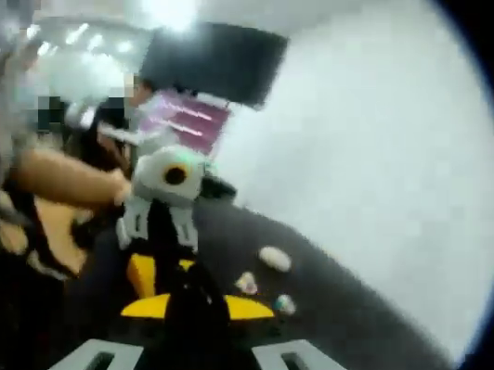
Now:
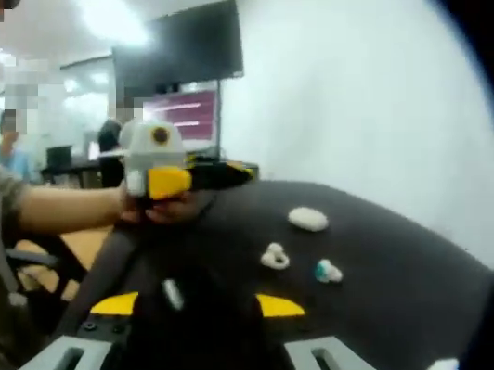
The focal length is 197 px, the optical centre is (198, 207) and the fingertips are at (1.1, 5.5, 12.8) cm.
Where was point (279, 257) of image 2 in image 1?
[250, 285]
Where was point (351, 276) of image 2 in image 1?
[302, 313]
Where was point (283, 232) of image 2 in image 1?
[254, 264]
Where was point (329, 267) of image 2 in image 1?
[286, 302]
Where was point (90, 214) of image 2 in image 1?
[82, 194]
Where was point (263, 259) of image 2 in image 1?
[237, 283]
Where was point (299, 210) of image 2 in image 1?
[268, 250]
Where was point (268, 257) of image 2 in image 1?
[241, 283]
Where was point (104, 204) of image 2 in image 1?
[95, 187]
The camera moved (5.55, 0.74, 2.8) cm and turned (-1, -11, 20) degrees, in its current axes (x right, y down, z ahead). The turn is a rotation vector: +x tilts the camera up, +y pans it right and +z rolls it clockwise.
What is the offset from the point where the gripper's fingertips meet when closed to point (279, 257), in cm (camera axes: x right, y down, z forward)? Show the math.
Match in image 1: (250, 285)
Lens distortion: small
Corrected for the turn = (250, 285) rotated by (1, 11, -20) degrees = (318, 257)
Disparity in x = 318 - 279 = 39 px
Pixels from centre = 318 - 198 = 120 px
Depth = (focal length * move right - pixels from centre * move ahead) / disparity = (197 * 5.55 - 120 * 2.8) / 39 = (1093.35 - 336) / 39 = 757.35 / 39 = 19.4 cm
Right of the camera ~ 8.8 cm
Down from the camera ~ 5.4 cm
From the fingertips = (right, down, depth) - fingertips = (8.8, 5.4, 19.4) - (1.1, 5.5, 12.8) = (7.7, -0.1, 6.6) cm
Between the fingers? no
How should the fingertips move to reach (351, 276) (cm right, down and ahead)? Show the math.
Match in image 1: (302, 313)
Lens distortion: noticeable, but triangulation still works here
Corrected for the turn = (302, 313) rotated by (1, 11, -20) degrees = (391, 270)
Disparity in x = 391 - 351 = 40 px
Pixels from centre = 391 - 198 = 193 px
Depth = (focal length * move right - pixels from centre * move ahead) / disparity = (197 * 5.55 - 193 * 2.8) / 40 = (1093.35 - 540.4) / 40 = 552.95 / 40 = 13.8 cm
Right of the camera ~ 14.8 cm
Down from the camera ~ 6.7 cm
From the fingertips = (right, down, depth) - fingertips = (14.8, 6.7, 13.8) - (1.1, 5.5, 12.8) = (13.7, 1.2, 1.0) cm
Between the fingers? no
